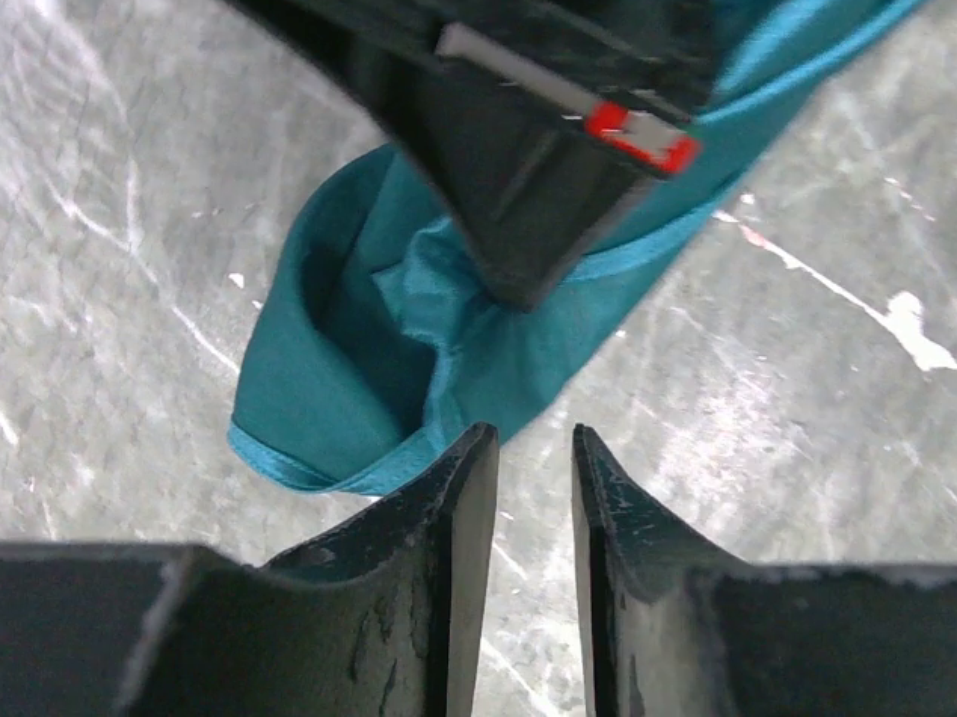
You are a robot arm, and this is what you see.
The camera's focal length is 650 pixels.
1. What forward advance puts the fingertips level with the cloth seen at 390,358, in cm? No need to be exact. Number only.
5
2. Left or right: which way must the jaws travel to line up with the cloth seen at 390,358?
left
